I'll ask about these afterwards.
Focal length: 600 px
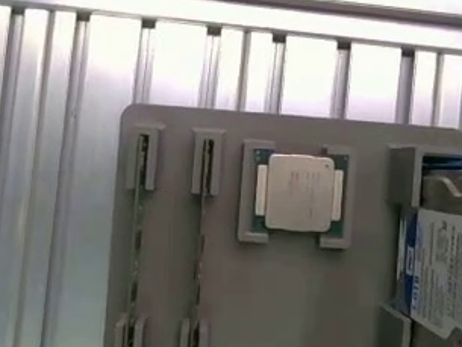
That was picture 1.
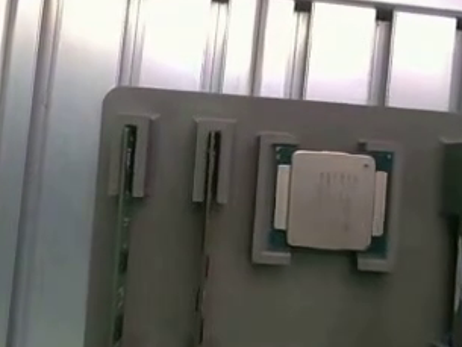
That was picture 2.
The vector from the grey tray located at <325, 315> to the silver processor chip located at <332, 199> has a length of 56mm.
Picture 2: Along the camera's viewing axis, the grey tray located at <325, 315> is 280mm out.
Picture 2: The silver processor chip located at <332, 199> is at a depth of 267mm.
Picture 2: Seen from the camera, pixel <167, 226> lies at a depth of 275mm.
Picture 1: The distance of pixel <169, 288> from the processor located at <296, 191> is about 93mm.
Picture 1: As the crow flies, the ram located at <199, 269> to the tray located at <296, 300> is 61mm.
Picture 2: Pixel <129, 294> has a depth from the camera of 274mm.
